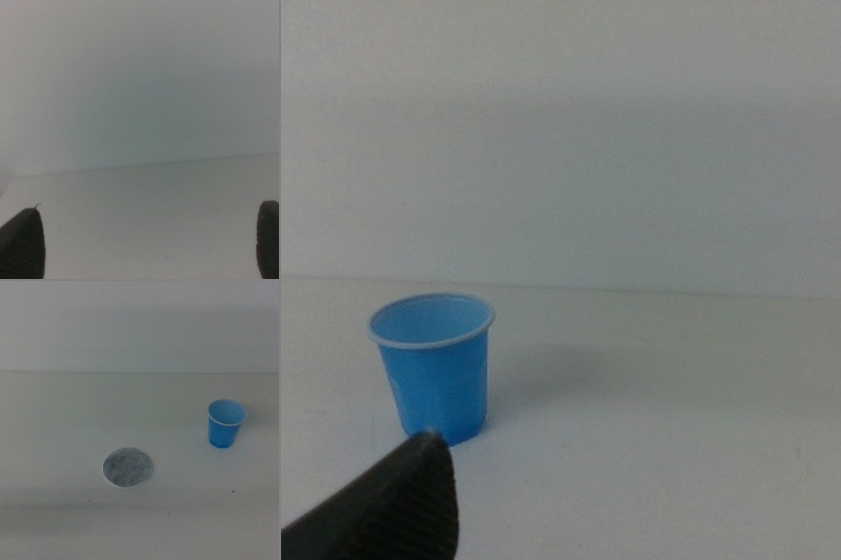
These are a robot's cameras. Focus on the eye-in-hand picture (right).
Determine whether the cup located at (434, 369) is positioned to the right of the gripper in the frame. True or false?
False.
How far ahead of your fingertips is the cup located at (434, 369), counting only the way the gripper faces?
27.1 centimeters.
